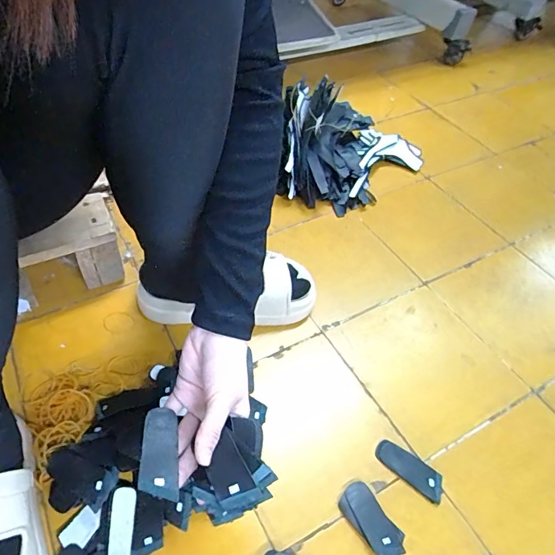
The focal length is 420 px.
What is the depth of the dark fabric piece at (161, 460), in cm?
35.9
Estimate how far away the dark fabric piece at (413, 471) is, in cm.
48.7
